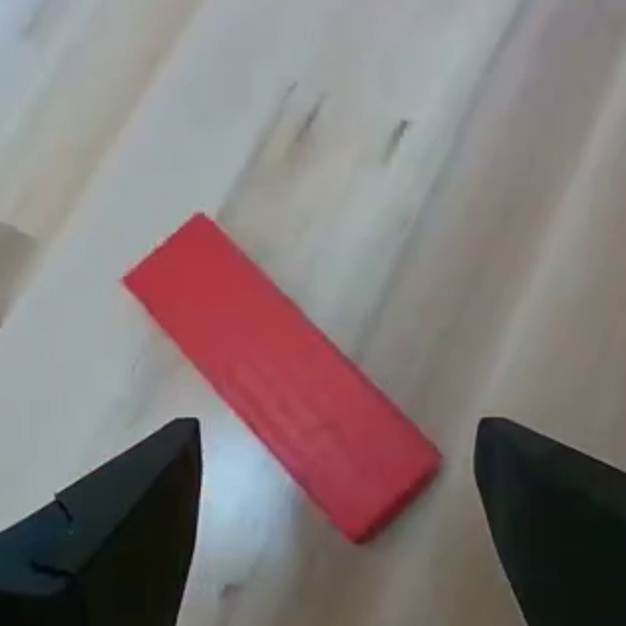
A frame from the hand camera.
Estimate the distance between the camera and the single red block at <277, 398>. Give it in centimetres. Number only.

15.7

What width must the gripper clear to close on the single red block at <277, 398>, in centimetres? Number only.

2.9

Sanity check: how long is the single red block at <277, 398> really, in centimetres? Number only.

9.2

